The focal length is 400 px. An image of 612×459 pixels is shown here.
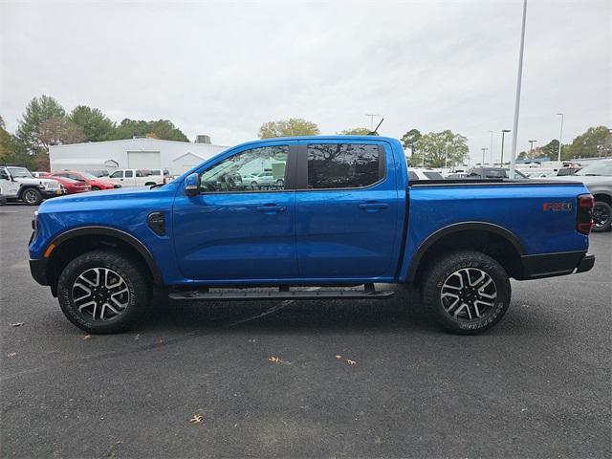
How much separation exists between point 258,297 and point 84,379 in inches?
60.9

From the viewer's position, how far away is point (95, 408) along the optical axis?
274 centimetres

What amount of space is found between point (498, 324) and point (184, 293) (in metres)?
3.27

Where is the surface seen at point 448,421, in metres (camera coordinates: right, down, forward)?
(0.93, 1.24, 2.58)

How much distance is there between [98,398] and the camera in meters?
2.87

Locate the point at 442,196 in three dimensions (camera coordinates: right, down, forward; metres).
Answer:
(1.28, -0.31, 3.76)

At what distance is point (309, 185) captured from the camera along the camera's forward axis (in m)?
3.89

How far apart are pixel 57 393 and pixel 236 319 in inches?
71.2

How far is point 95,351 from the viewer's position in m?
3.61

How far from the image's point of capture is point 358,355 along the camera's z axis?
3.51 m

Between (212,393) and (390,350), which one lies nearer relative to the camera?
(212,393)

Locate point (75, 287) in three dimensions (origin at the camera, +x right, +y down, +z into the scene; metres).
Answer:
(-2.26, 0.57, 3.90)

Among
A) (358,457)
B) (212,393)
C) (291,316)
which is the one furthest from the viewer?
(291,316)

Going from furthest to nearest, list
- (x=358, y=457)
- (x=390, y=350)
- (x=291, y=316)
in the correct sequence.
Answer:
(x=291, y=316) → (x=390, y=350) → (x=358, y=457)

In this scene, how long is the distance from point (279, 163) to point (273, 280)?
116 cm

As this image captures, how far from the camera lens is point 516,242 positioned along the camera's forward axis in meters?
3.81

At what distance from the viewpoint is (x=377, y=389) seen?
295cm

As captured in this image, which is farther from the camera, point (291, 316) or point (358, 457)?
point (291, 316)

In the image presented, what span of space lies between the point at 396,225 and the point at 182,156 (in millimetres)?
47980

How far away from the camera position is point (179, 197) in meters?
3.83

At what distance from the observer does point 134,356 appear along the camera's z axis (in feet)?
11.5

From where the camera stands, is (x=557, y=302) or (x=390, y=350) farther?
(x=557, y=302)

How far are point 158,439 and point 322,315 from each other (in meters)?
2.38
